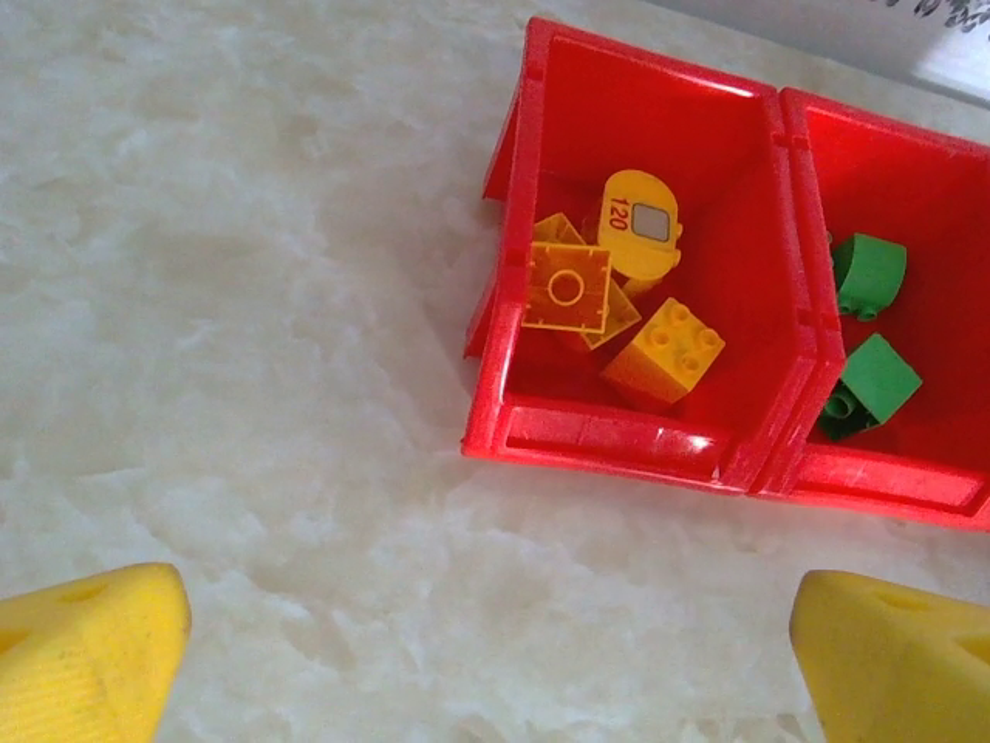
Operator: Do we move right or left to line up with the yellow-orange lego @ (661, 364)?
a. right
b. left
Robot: a. right
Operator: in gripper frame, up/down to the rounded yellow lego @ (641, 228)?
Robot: 0.4 in up
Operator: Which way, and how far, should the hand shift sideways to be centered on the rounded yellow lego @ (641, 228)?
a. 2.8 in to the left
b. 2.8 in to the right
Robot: b. 2.8 in to the right
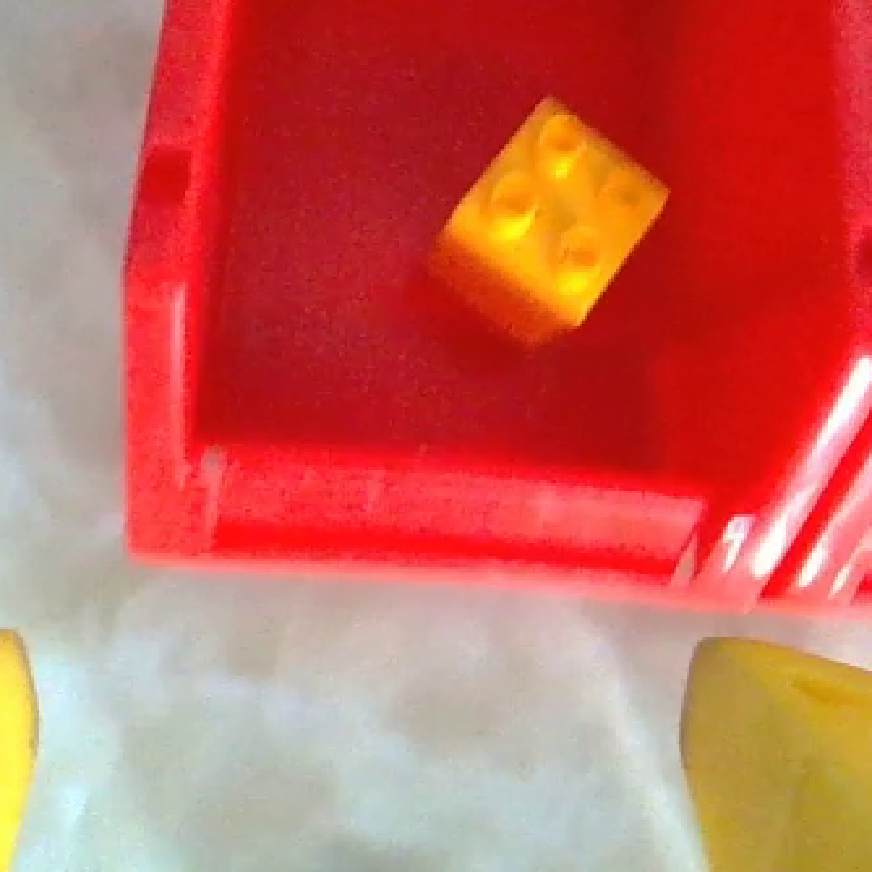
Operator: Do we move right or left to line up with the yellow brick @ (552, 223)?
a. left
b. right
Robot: b. right
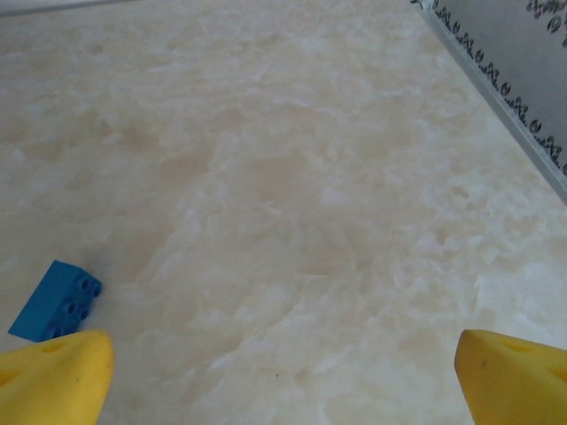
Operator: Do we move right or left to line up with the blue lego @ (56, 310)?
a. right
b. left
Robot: b. left
